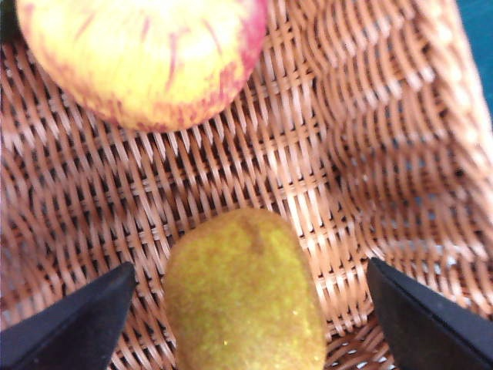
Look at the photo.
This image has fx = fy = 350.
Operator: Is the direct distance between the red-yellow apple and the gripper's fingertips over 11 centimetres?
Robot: no
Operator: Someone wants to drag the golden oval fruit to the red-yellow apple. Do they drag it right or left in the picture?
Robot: left
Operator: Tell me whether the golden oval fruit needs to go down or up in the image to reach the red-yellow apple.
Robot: up
